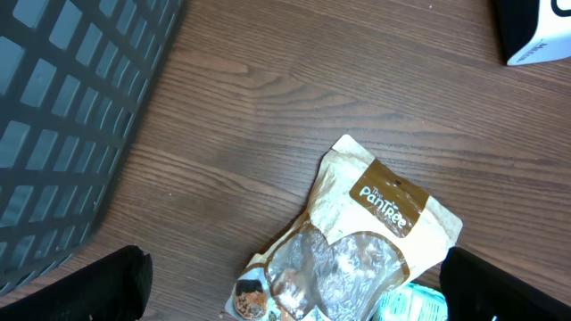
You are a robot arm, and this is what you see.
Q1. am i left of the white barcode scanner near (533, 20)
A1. yes

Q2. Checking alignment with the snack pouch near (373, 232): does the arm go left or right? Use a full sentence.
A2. Relative to the end effector, the snack pouch near (373, 232) falls on the right.

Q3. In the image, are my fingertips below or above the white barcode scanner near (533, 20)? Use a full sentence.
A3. In the image, the fingertips are below the white barcode scanner near (533, 20).

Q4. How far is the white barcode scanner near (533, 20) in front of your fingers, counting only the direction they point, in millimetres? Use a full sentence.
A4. Looking down the gripper's axis, the fingertips are behind the white barcode scanner near (533, 20) by 258mm.

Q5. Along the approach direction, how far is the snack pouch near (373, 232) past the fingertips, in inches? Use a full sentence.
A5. In the pointing direction, the distance still to close between the jaws and the snack pouch near (373, 232) is 6in.

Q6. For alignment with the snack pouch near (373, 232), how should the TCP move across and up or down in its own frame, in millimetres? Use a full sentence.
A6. To line the gripper up with the snack pouch near (373, 232) in its own frame, it should move 86mm right and 117mm down.

